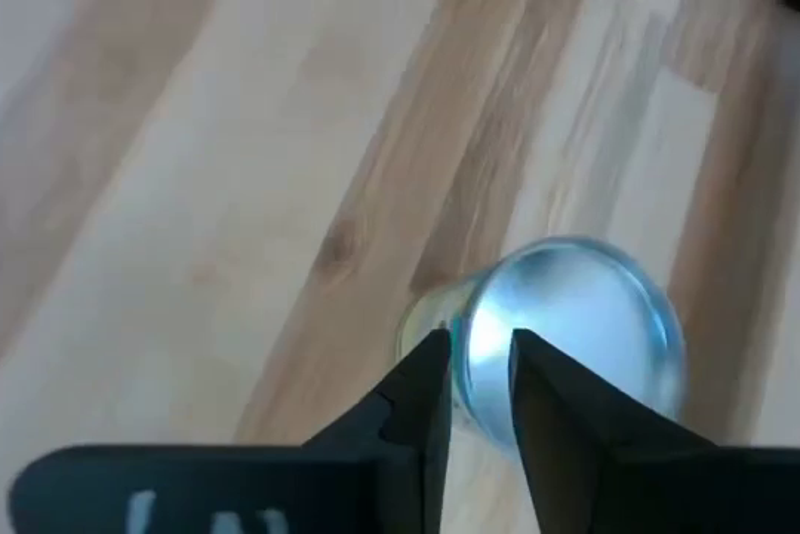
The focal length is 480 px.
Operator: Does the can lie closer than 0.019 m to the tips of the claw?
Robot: No.
